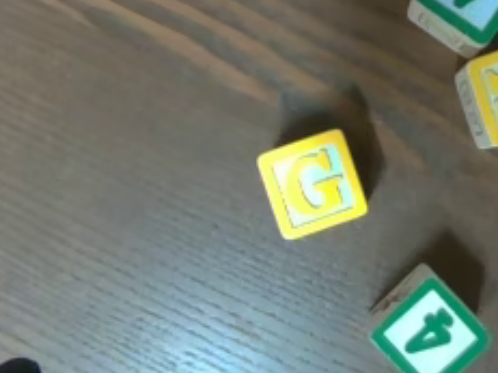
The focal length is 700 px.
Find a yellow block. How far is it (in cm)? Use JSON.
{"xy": [311, 182], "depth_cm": 23.3}
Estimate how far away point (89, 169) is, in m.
0.264
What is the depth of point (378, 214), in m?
0.263
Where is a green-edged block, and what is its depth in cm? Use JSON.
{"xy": [430, 337], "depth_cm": 23.2}
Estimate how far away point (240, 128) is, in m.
0.264
